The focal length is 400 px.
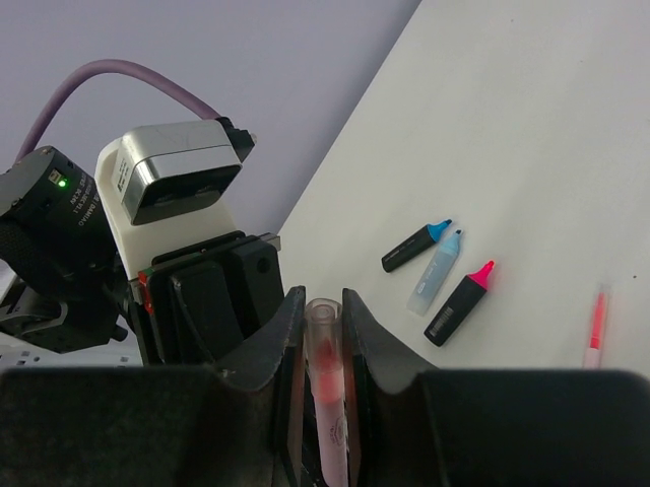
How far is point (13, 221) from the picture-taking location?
7.41 inches

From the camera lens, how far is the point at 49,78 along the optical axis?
551mm

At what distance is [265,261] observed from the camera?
0.636 ft

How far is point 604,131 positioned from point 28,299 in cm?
49.4

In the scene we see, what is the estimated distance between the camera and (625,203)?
0.329 m

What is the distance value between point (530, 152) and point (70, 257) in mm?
425

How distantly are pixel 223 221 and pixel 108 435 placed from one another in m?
0.176

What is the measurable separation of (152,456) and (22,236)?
0.215 m

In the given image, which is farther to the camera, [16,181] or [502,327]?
[502,327]

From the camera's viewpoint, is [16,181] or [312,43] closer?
[16,181]

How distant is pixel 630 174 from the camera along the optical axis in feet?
1.107

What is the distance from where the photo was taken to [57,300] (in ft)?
0.799

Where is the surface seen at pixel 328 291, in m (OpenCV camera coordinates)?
(-0.001, 0.062, 0.562)

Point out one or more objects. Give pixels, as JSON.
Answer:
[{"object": "clear tube", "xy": [323, 340]}]

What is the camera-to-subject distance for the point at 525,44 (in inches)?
19.74

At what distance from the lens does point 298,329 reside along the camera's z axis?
0.343 feet

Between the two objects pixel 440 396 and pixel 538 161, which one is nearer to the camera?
pixel 440 396

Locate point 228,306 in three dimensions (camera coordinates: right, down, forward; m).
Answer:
(-0.045, 0.026, 0.178)
